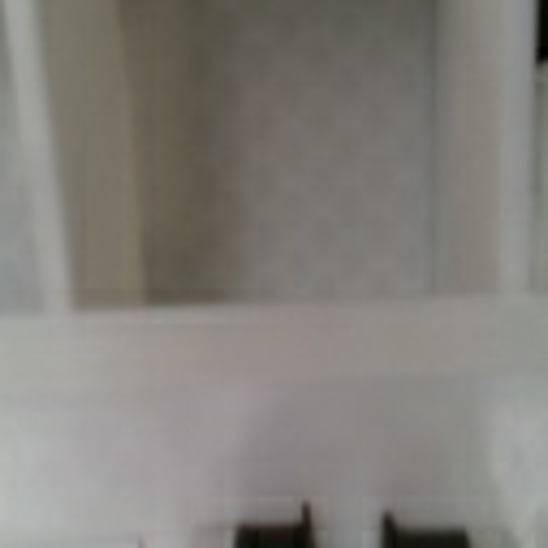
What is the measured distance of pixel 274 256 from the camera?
0.13 m

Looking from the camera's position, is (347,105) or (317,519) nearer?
(317,519)

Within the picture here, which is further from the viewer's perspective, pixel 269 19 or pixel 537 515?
pixel 269 19

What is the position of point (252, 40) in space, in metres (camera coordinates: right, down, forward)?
(-0.004, -0.024, 0.125)

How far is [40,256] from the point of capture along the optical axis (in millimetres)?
91

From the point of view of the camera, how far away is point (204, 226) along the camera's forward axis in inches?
5.25

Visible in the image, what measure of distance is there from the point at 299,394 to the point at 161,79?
0.223 feet

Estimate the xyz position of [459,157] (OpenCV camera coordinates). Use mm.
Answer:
(30, -11, 108)

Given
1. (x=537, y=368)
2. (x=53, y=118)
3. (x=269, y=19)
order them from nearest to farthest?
(x=537, y=368) < (x=53, y=118) < (x=269, y=19)

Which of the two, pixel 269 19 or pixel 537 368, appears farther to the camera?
pixel 269 19

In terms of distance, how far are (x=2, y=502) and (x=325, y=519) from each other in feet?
0.11

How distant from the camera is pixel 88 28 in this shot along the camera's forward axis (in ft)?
0.35

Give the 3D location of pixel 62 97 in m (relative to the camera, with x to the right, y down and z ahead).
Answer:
(-0.029, -0.014, 0.093)

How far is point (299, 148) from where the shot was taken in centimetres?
12.9

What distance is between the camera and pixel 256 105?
128 millimetres

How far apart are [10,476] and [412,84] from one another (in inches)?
3.23

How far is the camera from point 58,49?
9.3cm

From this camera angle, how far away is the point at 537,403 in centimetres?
6.8

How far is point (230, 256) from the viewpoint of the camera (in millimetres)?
135

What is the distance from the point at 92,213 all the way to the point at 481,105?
58 mm

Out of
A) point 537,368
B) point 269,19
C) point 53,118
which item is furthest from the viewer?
point 269,19

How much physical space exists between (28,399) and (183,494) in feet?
0.05

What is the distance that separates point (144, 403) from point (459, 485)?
0.107 ft
